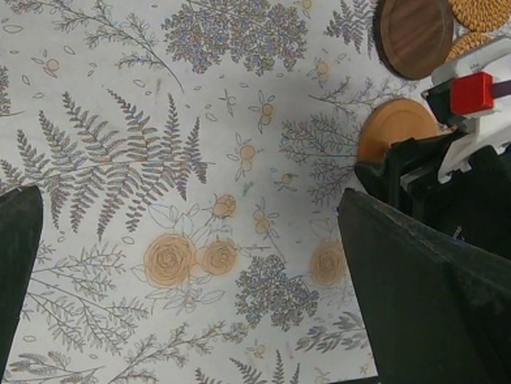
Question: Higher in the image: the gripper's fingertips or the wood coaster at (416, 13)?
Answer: The wood coaster at (416, 13)

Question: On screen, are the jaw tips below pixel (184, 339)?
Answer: No

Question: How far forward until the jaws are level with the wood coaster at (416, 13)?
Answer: 0.285 meters

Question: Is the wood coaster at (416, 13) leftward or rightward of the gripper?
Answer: Right

